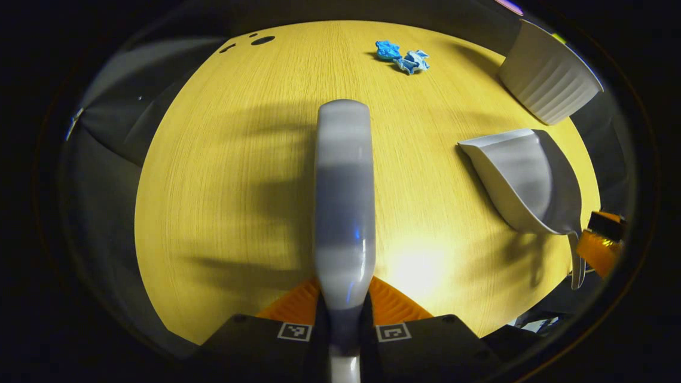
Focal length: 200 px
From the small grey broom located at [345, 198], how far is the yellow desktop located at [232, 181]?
12.0 cm.
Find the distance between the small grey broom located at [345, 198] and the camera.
10.1 cm.
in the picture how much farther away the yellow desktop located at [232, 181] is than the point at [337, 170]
5.5 cm.
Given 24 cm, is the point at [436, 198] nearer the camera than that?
Yes.
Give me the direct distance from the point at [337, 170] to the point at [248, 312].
15.7 cm.
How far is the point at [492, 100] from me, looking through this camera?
20.2 cm.
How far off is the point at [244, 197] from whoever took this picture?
15.4 cm.
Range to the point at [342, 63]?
21.4 cm.
